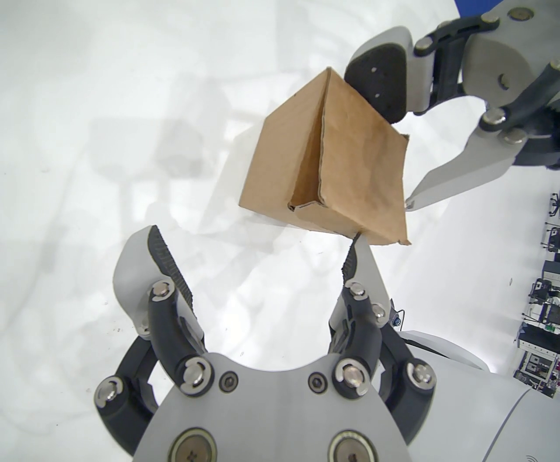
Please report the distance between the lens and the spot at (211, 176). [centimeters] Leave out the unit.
16.5
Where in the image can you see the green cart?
Green cart not found.
